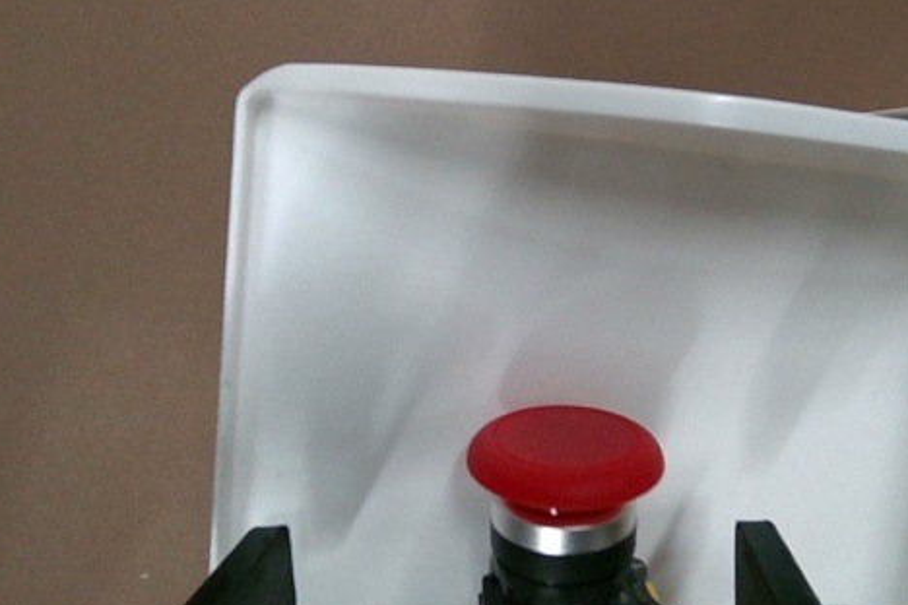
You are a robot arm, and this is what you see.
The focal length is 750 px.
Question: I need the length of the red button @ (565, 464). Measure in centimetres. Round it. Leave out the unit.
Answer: 4

